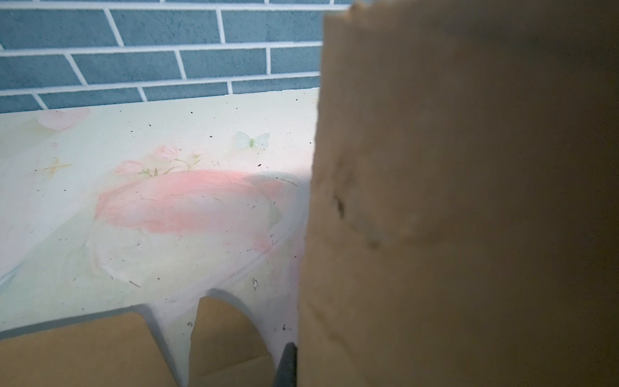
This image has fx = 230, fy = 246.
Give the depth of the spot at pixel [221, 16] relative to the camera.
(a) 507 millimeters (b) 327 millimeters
b

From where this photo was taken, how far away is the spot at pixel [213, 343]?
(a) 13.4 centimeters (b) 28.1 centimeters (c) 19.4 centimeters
a

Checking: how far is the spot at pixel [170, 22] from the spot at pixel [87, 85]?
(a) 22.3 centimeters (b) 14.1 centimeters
b

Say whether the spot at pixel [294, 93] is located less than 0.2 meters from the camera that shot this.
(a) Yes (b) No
b

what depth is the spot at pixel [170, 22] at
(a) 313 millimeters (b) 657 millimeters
a

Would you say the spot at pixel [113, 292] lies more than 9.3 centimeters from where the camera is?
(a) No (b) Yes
b

